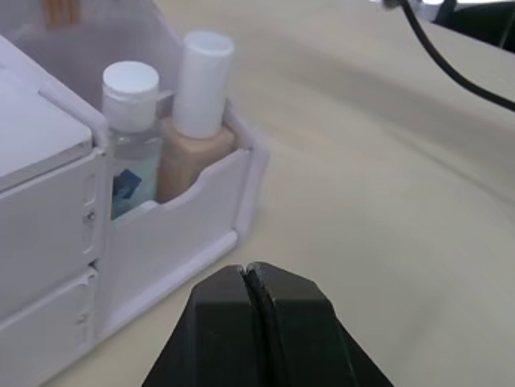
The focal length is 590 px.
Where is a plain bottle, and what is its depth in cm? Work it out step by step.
Location: (197, 141)
Endpoints: (195, 181), (208, 32)
Apparent span = √((208 − 195)² + (181 − 32)²) = 150 px
Actual span ≈ 6.8 cm
Depth = focal length × actual span / apparent span = 590 × 6.8 / 150 = 26.7 cm
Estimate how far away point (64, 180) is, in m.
0.18
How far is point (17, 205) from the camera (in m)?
0.17
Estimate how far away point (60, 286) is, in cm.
21.1
